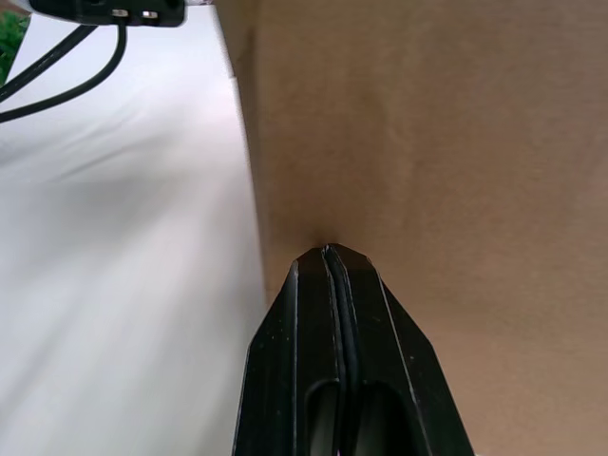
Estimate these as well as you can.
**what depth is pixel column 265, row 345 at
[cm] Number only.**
6.3

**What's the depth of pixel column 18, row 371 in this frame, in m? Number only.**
0.168

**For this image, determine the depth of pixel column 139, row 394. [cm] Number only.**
16.2

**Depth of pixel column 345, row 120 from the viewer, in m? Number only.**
0.079

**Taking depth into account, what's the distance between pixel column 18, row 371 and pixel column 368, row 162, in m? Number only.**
0.184

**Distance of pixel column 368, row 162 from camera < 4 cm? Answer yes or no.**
No.

